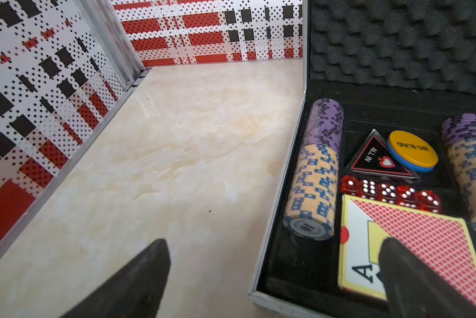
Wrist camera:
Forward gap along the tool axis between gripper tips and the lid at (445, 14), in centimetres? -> around 15.1 centimetres
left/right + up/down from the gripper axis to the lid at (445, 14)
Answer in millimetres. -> 155 millimetres right / 85 millimetres up
